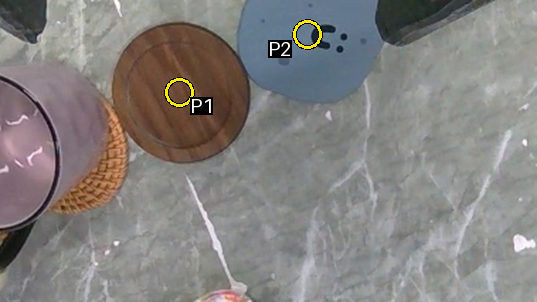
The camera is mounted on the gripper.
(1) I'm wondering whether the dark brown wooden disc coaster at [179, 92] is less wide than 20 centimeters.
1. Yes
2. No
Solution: 1
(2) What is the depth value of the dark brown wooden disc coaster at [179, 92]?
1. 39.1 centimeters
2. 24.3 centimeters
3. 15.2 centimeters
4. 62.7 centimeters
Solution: 1
